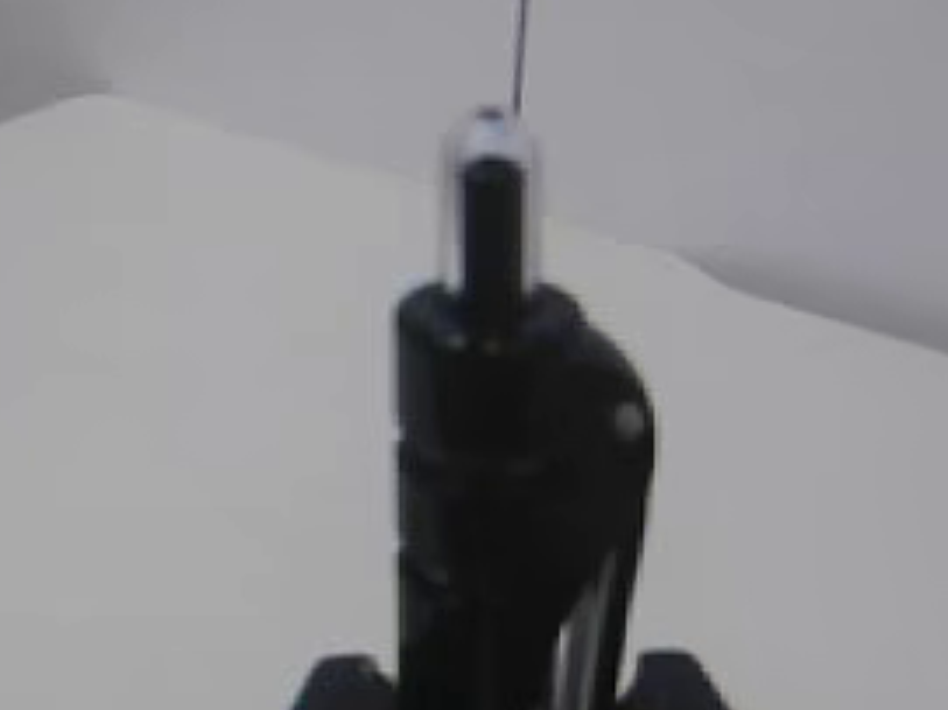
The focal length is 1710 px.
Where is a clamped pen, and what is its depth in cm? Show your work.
Position in the image: (522, 456)
Edge pixels: (399, 681), (616, 679)
Apparent span = √((616 − 399)² + (681 − 679)²) = 217 px
Physical span ≈ 1.4 cm
Depth = focal length × physical span ÷ apparent span = 1710 × 1.4 ÷ 217 = 11.0 cm
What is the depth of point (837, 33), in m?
0.810
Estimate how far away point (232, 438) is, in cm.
71.2
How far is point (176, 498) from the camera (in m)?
0.669
